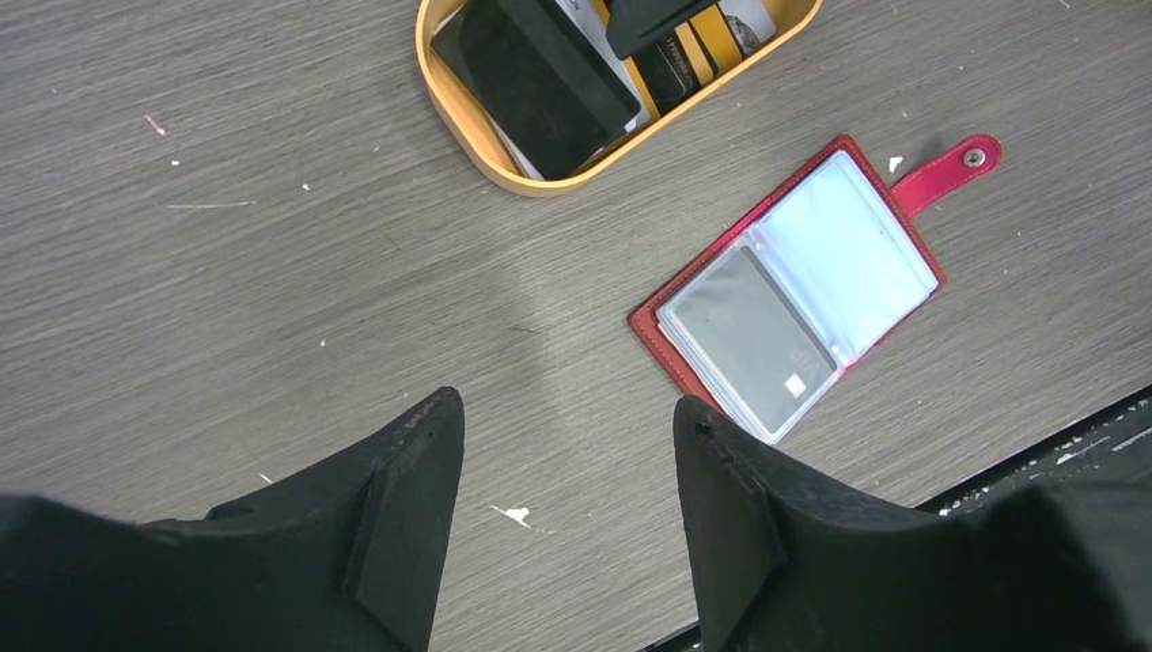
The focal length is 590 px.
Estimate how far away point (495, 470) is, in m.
0.296
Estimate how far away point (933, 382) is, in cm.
33.8
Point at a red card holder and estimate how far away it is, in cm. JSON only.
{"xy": [973, 156], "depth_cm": 30.5}
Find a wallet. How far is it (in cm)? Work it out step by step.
Position in the image: (818, 272)
Edges: (772, 193), (895, 325)
Apparent size = √((895 - 772)² + (325 - 193)²) = 180 px
Actual size ≈ 10.0 cm
Distance = focal length × actual size / apparent size = 590 × 10.0 / 180 = 32.8 cm
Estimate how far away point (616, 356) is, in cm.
30.3
